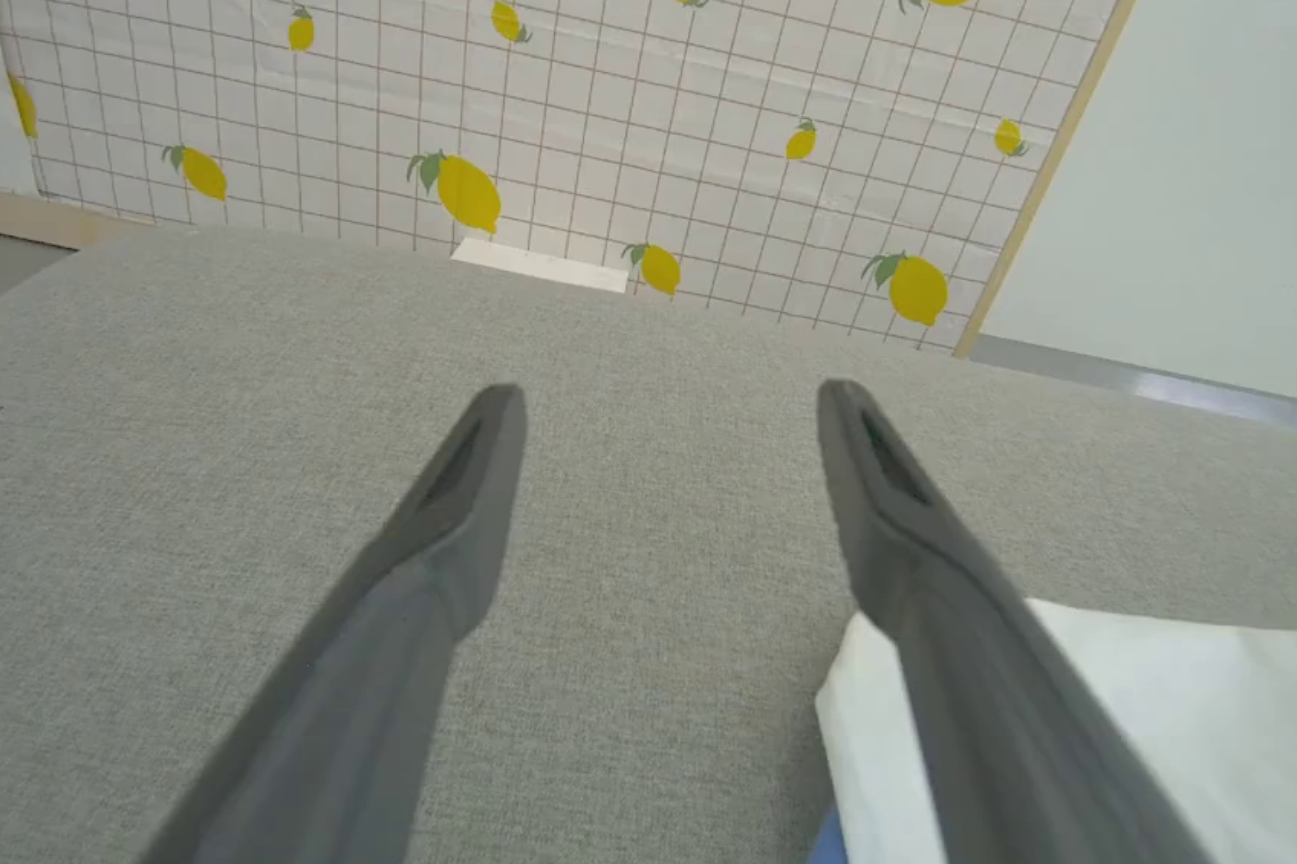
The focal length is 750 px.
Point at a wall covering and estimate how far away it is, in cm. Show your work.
Pixel: (614, 49)
Edge pixels: (29, 90), (1074, 90)
Apparent size = 1074 - 29 = 1045 px
Actual size ≈ 127.4 cm
Depth = focal length * actual size / apparent size = 750 * 127.4 / 1045 = 91.4 cm
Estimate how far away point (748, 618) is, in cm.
25.7
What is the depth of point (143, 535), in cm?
24.6
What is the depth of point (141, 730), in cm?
19.5
